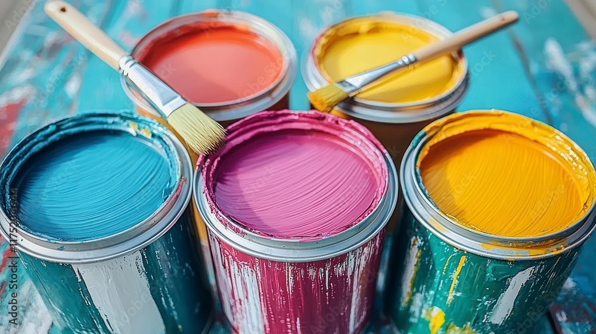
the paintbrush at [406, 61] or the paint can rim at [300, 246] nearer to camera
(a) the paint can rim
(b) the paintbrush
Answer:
a
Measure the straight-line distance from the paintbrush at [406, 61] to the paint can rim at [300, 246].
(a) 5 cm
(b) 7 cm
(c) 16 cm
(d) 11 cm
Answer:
c
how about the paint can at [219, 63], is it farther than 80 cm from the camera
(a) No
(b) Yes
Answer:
a
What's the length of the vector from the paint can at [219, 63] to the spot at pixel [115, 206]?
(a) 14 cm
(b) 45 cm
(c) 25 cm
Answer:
a
